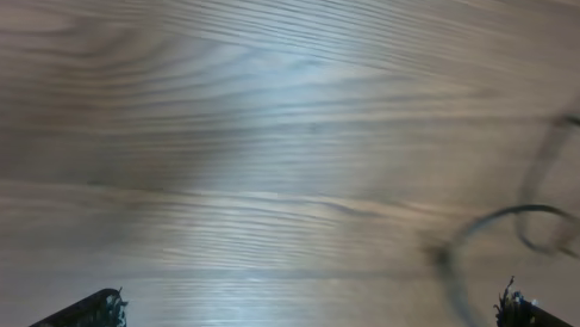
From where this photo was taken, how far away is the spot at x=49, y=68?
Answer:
about 29.3 cm
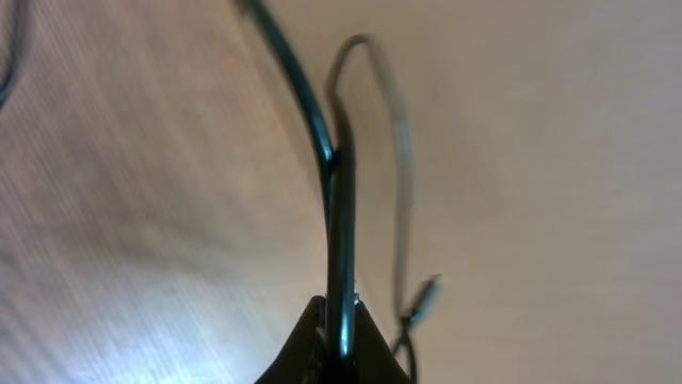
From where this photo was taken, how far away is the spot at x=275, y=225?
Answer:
about 36.7 cm
